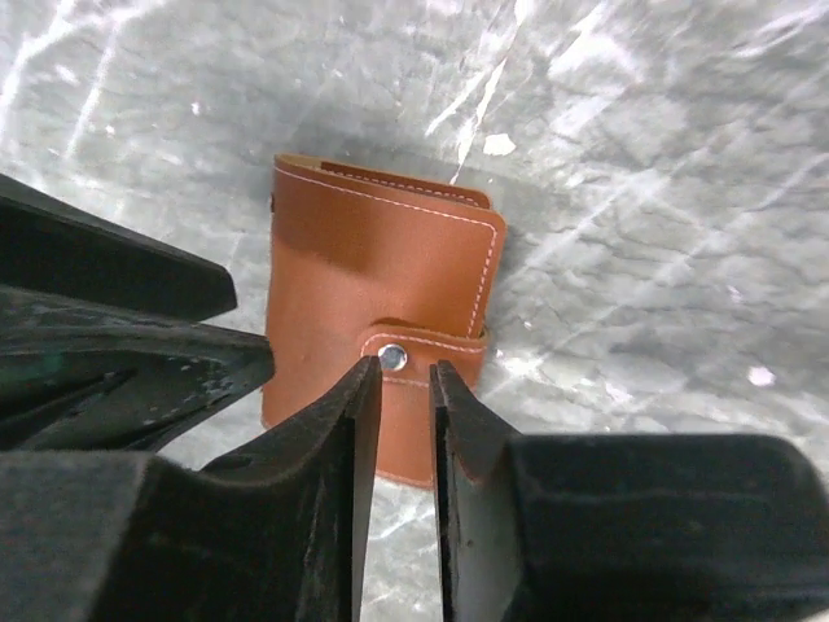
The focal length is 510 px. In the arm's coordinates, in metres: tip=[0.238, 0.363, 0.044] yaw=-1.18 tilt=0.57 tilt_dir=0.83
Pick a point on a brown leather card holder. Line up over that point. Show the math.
Brown leather card holder: pixel (384, 258)
Spot straight below the gripper: (425, 345)
Offset right in the image ≈ -0.014 m
Offset up in the image ≈ 0.027 m
Image right, in the arm's axes = (cos(yaw), sin(yaw)) = (cos(-1.18), sin(-1.18)) = (0.381, -0.925)
Image up, in the arm's axes = (-sin(yaw), cos(yaw)) = (0.925, 0.381)
Move = offset right × image right + offset up × image up = -0.014 × (0.381, -0.925) + 0.027 × (0.925, 0.381) = (0.020, 0.023) m
New position = tip + move = (0.238, 0.363) + (0.020, 0.023) = (0.258, 0.386) m
Distance to move = √(0.020² + 0.023²) = 0.030 m
Lined up before the move (within 0.02 m)? 0.030 ≥ 0.02, so no
